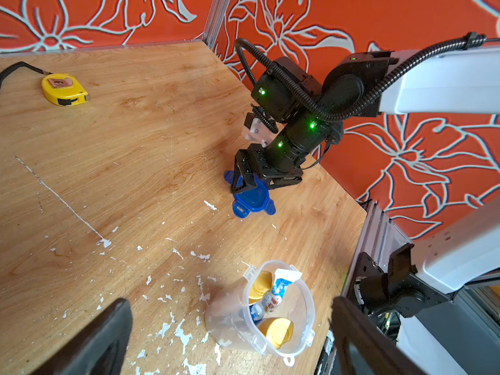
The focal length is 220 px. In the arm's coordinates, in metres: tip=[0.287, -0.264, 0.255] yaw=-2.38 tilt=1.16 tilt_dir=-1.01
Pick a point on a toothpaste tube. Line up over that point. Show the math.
Toothpaste tube: pixel (286, 276)
Going straight down, the gripper lands at: (152, 340)
Offset right in the image ≈ 0.108 m
Offset up in the image ≈ 0.048 m
Image right, in the arm's axes = (cos(yaw), sin(yaw)) = (cos(-2.38), sin(-2.38)) = (-0.724, -0.690)
Image up, in the arm's axes = (-sin(yaw), cos(yaw)) = (0.690, -0.724)
Move = offset right · image right + offset up · image up = 0.108 · (-0.724, -0.690) + 0.048 · (0.690, -0.724) = (-0.045, -0.109) m
Goal = tip + move = (0.287, -0.264) + (-0.045, -0.109) = (0.242, -0.373) m
Length of the move = √((-0.045)² + (-0.109)²) = 0.118 m
Lined up before moving (within 0.02 m)? 0.118 ≥ 0.02, so no
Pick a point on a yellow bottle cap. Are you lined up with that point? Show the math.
Yellow bottle cap: pixel (262, 284)
Going straight down, the gripper lands at: (152, 340)
Offset right in the image ≈ 0.091 m
Offset up in the image ≈ 0.043 m
Image right, in the arm's axes = (cos(yaw), sin(yaw)) = (cos(-2.38), sin(-2.38)) = (-0.724, -0.690)
Image up, in the arm's axes = (-sin(yaw), cos(yaw)) = (0.690, -0.724)
Move = offset right · image right + offset up · image up = 0.091 · (-0.724, -0.690) + 0.043 · (0.690, -0.724) = (-0.036, -0.094) m
Goal = tip + move = (0.287, -0.264) + (-0.036, -0.094) = (0.251, -0.358) m
Length of the move = √((-0.036)² + (-0.094)²) = 0.101 m
Lined up (within 0.02 m)? 0.101 ≥ 0.02, so no
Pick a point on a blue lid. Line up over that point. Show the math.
Blue lid: pixel (254, 200)
Going straight down, the gripper lands at: (152, 340)
Offset right in the image ≈ 0.135 m
Offset up in the image ≈ 0.203 m
Image right, in the arm's axes = (cos(yaw), sin(yaw)) = (cos(-2.38), sin(-2.38)) = (-0.724, -0.690)
Image up, in the arm's axes = (-sin(yaw), cos(yaw)) = (0.690, -0.724)
Move = offset right · image right + offset up · image up = 0.135 · (-0.724, -0.690) + 0.203 · (0.690, -0.724) = (0.042, -0.240) m
Goal = tip + move = (0.287, -0.264) + (0.042, -0.240) = (0.329, -0.504) m
Length of the move = √(0.042² + (-0.240)²) = 0.244 m
Lined up before moving (within 0.02 m)? 0.244 ≥ 0.02, so no
